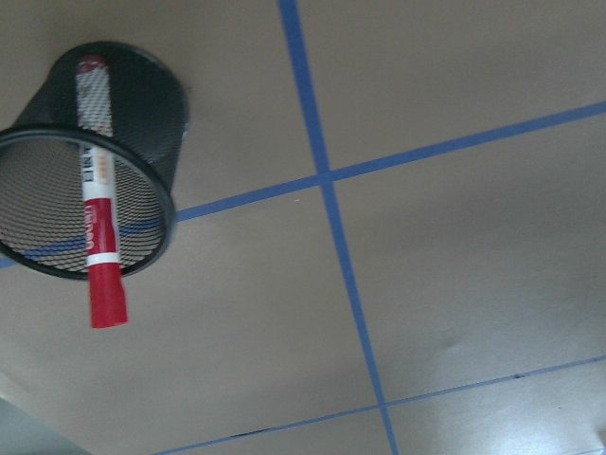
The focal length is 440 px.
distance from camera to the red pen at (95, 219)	21.5cm
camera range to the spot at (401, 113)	29.4cm
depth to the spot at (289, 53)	25.9cm
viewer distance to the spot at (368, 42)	25.9cm
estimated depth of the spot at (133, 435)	57.6cm
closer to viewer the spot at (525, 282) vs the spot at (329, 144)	the spot at (329, 144)
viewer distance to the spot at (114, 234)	21.9cm
